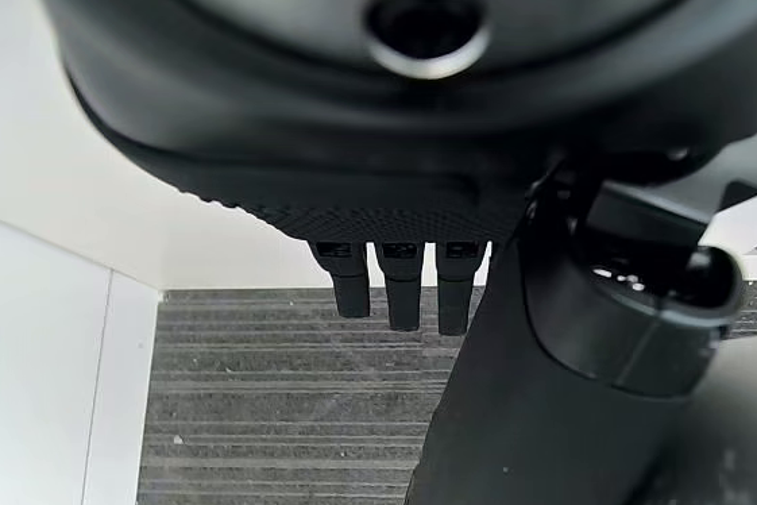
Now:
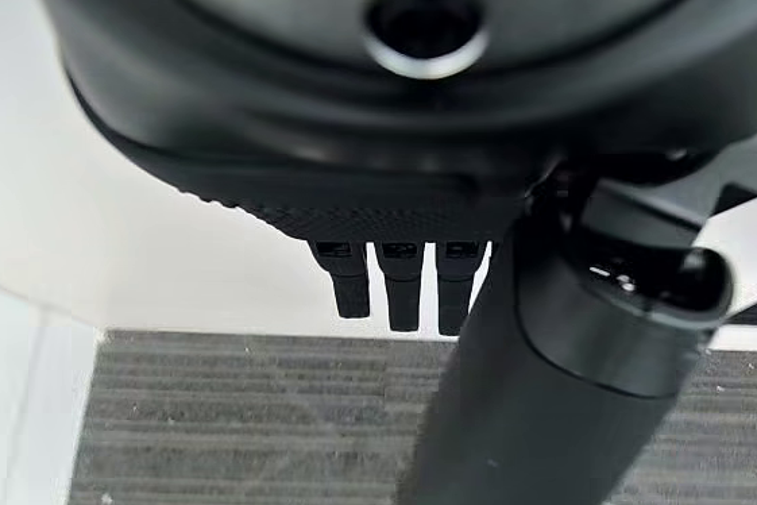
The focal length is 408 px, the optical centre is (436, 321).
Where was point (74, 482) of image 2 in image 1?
[148, 426]
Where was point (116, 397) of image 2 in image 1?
[178, 351]
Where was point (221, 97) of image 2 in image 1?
on the gripper
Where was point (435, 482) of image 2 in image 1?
on the gripper
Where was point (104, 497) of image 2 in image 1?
[175, 438]
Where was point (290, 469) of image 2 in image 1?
[337, 410]
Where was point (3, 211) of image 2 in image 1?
[74, 170]
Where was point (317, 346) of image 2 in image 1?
hidden
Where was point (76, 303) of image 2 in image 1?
[137, 263]
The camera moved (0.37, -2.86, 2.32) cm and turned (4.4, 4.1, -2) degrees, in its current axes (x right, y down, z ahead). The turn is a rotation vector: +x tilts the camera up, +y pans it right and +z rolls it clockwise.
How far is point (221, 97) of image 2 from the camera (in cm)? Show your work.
Match in image 1: it moves with the camera, so can't triangulate
Depth by eye ≈ 4.6 cm
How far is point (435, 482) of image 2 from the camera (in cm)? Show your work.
Match in image 1: it moves with the camera, so can't triangulate
Depth by eye ≈ 8.4 cm
